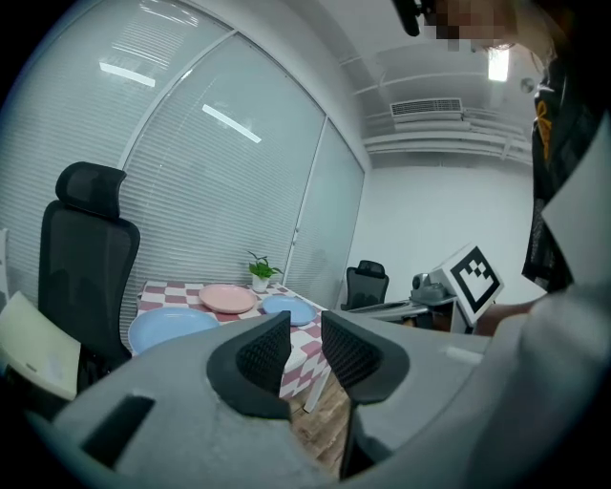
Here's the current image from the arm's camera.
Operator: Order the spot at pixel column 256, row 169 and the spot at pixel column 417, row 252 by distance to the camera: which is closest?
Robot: Going with the spot at pixel column 256, row 169.
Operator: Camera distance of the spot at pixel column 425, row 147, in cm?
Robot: 137cm from the camera.
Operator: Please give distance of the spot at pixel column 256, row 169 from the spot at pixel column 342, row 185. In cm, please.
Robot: Estimated: 106cm.
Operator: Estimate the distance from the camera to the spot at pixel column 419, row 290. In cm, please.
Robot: Somewhere near 16cm.
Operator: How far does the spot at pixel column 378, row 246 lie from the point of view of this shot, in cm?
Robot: Roughly 179cm from the viewpoint.
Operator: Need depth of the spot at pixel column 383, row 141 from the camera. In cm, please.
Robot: It's roughly 166cm from the lens.
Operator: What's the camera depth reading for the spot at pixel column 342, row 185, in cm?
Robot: The depth is 156cm.
